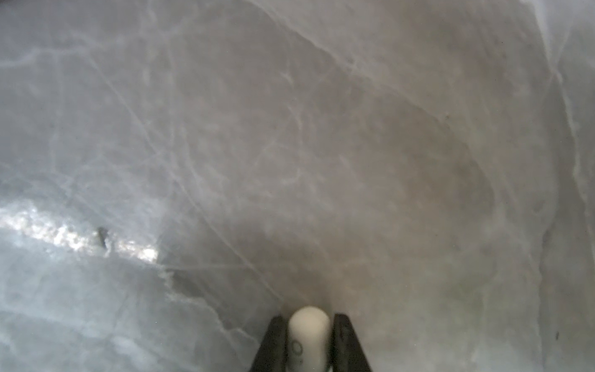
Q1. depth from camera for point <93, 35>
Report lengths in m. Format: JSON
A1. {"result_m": 0.075}

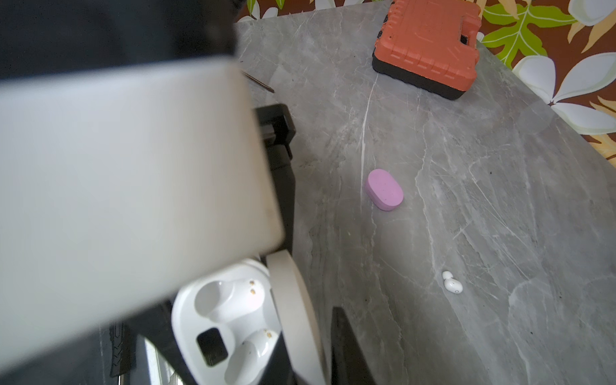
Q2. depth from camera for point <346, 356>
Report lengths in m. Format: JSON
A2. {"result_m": 0.066}

